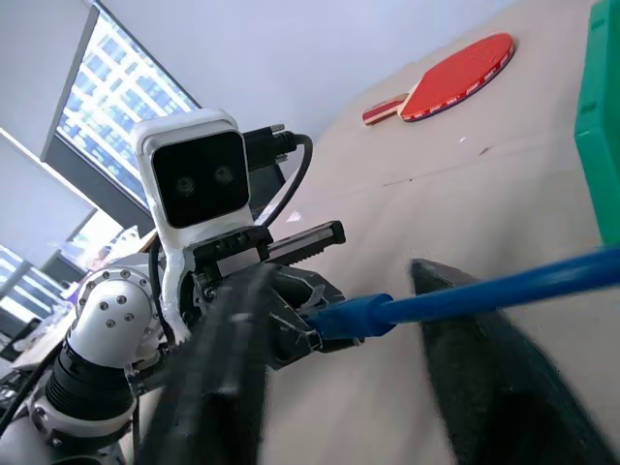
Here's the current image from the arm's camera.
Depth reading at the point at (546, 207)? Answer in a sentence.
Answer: Looking through the camera, the point at (546, 207) is about 23.5 cm away.
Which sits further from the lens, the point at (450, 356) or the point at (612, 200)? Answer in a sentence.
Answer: Of the point at (612, 200) and the point at (450, 356), the one with the larger depth is the point at (612, 200).
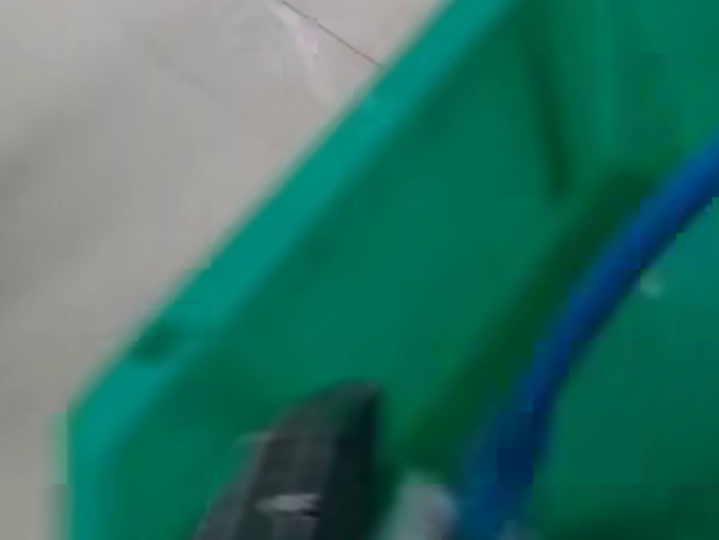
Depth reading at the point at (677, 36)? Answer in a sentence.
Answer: Looking through the camera, the point at (677, 36) is about 16.3 cm away.
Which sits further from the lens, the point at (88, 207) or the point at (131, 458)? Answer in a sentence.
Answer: Of the point at (131, 458) and the point at (88, 207), the one with the larger depth is the point at (88, 207).
